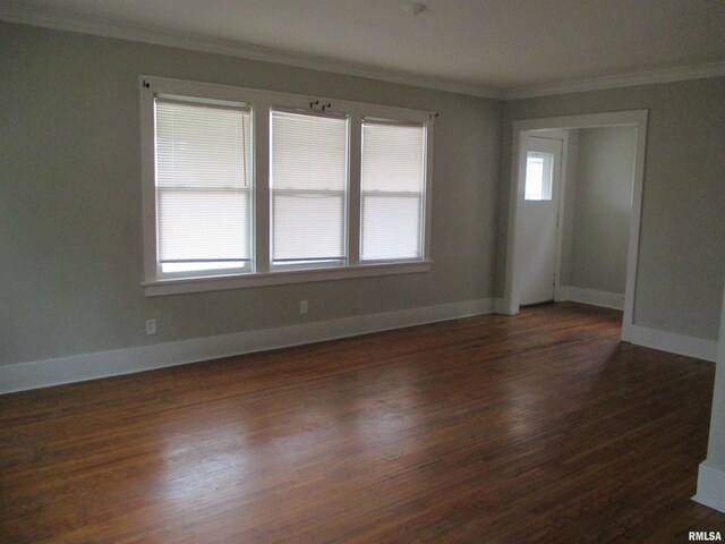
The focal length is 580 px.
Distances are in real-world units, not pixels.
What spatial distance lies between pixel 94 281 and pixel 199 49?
1.96 meters

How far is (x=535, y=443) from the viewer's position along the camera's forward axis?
338cm

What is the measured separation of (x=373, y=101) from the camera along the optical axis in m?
5.58

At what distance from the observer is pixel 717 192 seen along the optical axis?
4.98m

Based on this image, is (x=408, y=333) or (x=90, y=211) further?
(x=408, y=333)

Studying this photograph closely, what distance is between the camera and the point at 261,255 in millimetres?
5043

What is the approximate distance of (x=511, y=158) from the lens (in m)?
6.68

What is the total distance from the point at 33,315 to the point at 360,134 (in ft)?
10.4

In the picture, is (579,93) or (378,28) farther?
(579,93)

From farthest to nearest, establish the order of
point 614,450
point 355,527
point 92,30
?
point 92,30
point 614,450
point 355,527

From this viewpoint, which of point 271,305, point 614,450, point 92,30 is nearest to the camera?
point 614,450

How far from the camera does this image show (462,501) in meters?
2.73

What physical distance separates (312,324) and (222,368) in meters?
1.09

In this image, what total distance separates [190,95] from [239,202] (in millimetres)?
928

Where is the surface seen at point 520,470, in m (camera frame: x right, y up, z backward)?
(0.83, -1.05, -3.04)

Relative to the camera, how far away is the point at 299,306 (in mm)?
5363

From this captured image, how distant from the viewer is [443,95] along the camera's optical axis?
241 inches

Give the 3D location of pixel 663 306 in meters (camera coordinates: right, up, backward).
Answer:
(2.83, -0.32, -5.42)

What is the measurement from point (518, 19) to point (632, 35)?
0.96 m

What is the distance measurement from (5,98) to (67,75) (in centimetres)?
43

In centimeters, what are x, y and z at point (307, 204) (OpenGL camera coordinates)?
(-50, 62, -529)

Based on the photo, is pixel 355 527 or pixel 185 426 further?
pixel 185 426

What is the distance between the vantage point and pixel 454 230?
6488 mm
